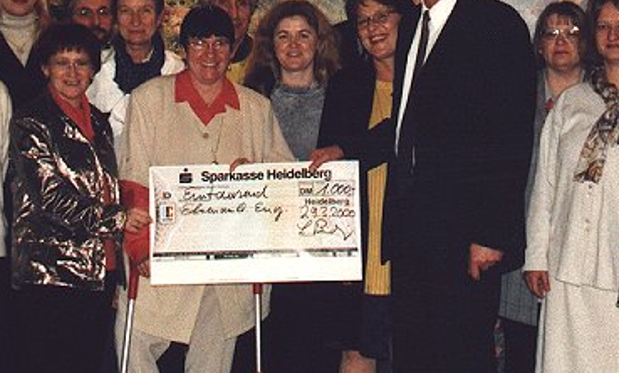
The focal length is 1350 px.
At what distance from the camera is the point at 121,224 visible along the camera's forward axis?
16.3 ft

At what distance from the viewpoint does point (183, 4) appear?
7047 mm

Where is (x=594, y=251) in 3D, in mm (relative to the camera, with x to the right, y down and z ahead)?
(971, 220, 4654)

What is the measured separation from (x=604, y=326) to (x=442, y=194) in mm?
744

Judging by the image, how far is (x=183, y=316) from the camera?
17.0ft

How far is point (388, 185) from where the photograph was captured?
4.79 meters

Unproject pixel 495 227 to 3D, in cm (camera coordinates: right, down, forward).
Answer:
(61, 14, 450)

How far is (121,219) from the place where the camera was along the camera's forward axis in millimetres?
4961

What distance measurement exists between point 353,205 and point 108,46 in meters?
1.46

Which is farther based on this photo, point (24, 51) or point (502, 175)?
point (24, 51)

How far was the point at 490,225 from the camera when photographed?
4.50m

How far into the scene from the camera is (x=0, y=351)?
5.15 metres

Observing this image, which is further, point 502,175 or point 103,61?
point 103,61

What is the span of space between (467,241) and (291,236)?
2.47 feet

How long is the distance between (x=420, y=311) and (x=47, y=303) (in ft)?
4.45

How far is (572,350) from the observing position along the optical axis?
475cm

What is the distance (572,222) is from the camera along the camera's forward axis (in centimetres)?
469

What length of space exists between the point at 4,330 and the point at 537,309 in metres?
2.01

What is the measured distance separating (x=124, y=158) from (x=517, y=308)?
159 centimetres

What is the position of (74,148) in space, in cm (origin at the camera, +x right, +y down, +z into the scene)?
(-86, -14, 490)
